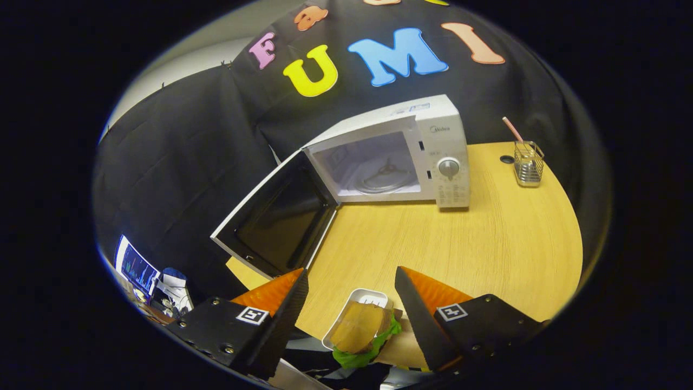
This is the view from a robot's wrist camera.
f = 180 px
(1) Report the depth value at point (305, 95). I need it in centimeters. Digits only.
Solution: 76.1
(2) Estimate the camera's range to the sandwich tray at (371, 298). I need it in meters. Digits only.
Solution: 0.275
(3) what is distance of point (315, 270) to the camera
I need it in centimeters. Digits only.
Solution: 41.0
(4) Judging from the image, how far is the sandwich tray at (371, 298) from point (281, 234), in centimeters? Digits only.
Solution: 24.1
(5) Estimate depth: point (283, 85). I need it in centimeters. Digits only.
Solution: 75.0
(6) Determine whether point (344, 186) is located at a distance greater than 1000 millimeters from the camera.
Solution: no
